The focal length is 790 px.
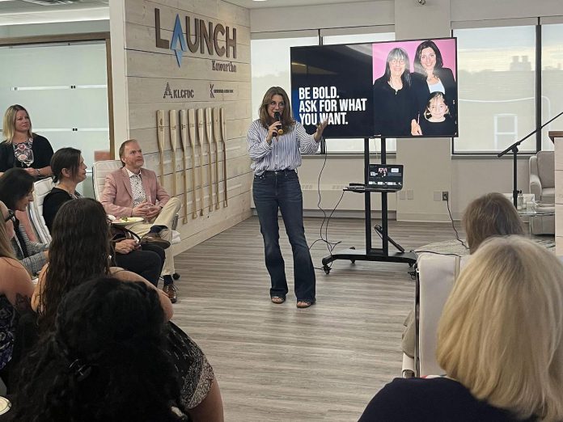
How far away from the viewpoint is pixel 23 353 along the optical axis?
311 cm

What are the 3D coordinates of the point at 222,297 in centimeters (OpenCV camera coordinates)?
(-47, 69, 620)

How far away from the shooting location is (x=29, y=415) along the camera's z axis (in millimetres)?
1549

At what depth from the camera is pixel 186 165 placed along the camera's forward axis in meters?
8.00

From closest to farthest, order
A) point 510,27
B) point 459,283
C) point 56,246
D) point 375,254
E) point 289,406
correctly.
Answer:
point 459,283 < point 56,246 < point 289,406 < point 375,254 < point 510,27

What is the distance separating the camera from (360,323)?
541 cm

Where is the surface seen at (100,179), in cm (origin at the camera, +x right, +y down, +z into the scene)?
(-148, -26, 643)

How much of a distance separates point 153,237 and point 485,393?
458cm

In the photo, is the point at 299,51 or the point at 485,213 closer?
the point at 485,213

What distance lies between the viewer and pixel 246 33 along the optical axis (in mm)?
10047

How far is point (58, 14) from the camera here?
786 cm

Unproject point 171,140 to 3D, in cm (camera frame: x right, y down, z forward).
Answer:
(-107, -69, 766)

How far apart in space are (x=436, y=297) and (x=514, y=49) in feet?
23.6

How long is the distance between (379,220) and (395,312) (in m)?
4.16

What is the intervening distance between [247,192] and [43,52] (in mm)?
3325

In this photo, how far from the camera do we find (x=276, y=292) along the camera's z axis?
603cm

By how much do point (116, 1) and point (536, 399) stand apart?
6052mm

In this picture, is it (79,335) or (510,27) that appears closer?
(79,335)

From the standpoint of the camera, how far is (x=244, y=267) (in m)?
7.31

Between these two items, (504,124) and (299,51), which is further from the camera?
(504,124)

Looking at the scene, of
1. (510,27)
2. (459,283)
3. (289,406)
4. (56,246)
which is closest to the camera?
(459,283)

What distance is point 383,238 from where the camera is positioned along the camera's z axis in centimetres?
696

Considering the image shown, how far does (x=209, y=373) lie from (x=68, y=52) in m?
5.74
